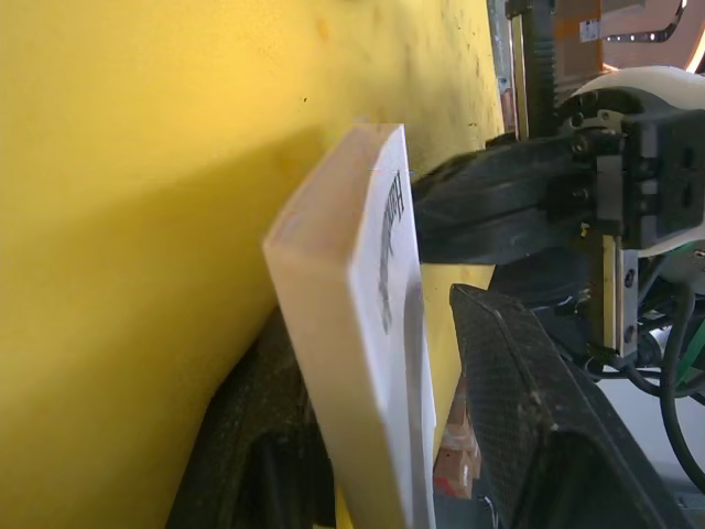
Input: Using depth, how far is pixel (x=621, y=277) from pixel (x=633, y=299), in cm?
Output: roughly 1.1 centimeters
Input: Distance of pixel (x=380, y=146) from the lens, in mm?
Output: roughly 71 millimeters
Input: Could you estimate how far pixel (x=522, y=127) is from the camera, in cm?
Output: roughly 15.7 centimeters
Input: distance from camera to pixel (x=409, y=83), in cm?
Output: roughly 16.1 centimeters
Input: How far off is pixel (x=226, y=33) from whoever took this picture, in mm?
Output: roughly 76 millimeters
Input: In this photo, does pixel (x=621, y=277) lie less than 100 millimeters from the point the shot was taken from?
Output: no
